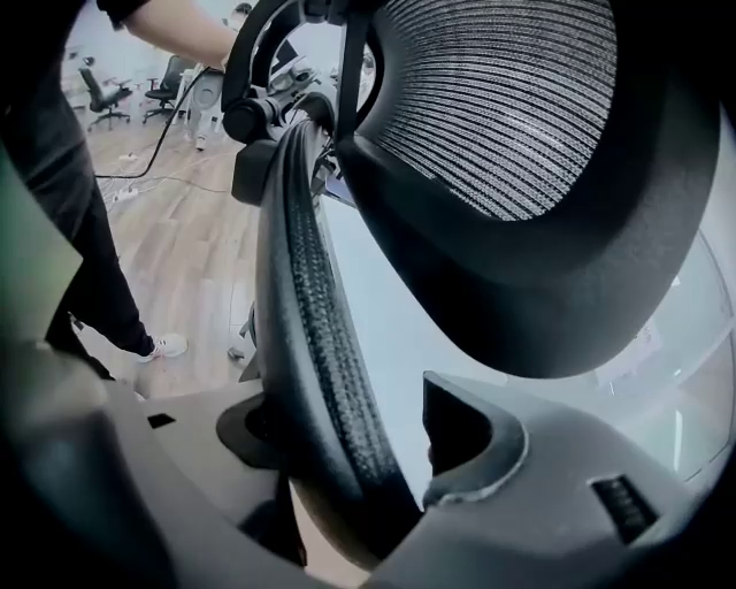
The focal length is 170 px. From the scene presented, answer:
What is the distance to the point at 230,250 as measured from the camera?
37.70 inches

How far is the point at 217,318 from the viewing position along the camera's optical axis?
2.451 feet

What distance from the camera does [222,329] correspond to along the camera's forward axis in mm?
739

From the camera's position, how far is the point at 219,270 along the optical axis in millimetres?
853

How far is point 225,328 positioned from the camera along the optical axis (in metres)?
0.756

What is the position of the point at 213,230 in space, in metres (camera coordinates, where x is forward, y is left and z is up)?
(0.920, 1.075, 0.423)

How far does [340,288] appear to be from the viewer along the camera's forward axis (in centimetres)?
43.4

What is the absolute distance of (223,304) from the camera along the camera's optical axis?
0.799 meters

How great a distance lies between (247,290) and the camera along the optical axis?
933 mm

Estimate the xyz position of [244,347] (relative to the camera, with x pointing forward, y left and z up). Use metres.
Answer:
(0.777, 0.659, -0.294)

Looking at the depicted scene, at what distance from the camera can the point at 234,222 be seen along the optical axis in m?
1.055
